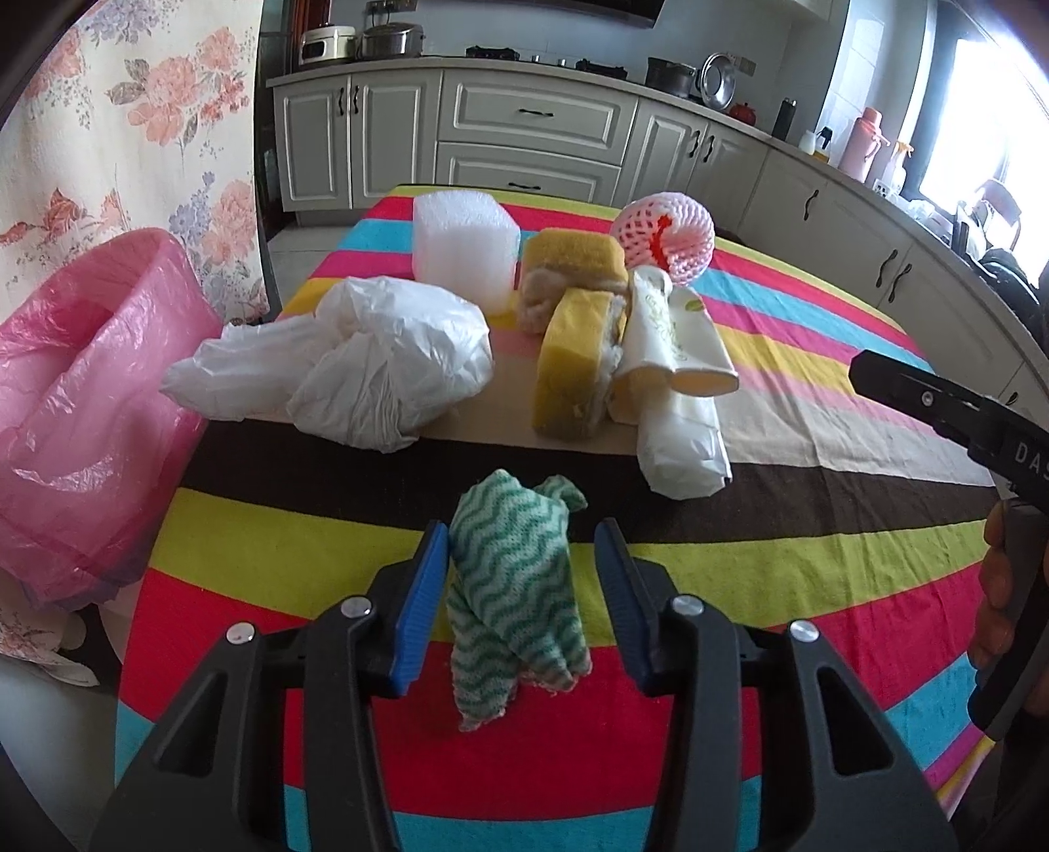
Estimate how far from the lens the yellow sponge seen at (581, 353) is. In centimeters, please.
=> 15.1 cm
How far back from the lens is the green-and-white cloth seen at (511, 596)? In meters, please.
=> 0.109 m
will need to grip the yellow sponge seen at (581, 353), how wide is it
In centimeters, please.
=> 2.9 cm
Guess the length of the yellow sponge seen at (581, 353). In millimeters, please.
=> 70 mm
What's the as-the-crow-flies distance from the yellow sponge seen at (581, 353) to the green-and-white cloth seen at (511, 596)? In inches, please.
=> 3.6 in
